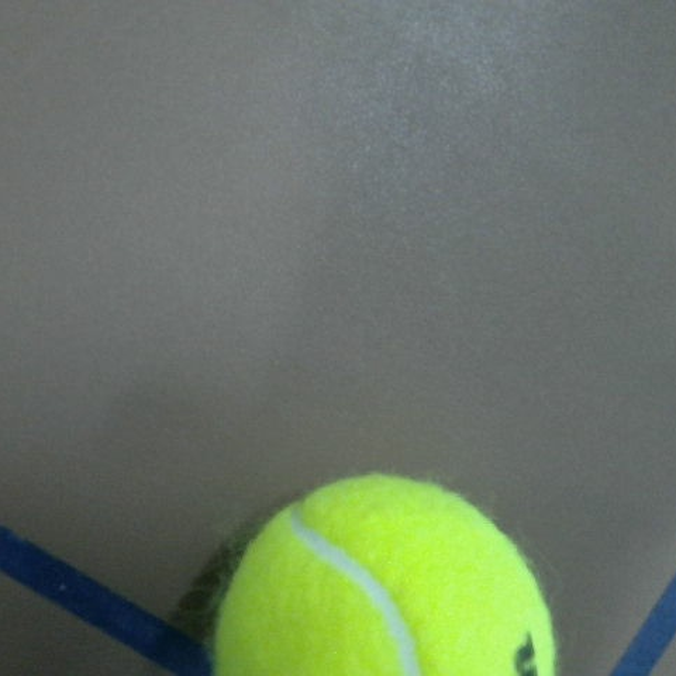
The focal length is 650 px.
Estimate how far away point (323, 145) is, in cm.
16.1
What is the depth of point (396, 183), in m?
0.16
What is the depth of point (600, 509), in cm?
17.2
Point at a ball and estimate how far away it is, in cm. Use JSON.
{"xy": [380, 576], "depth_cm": 11.2}
